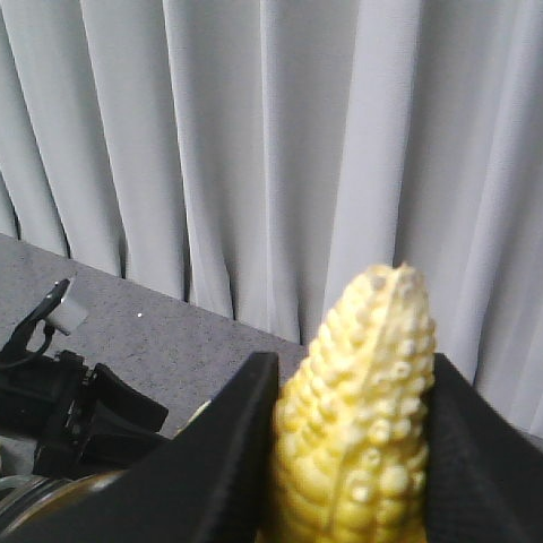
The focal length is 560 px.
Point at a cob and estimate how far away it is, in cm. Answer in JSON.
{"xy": [351, 446], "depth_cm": 8.3}
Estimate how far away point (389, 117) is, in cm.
56.6
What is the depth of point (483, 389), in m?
0.714
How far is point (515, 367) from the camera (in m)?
0.697
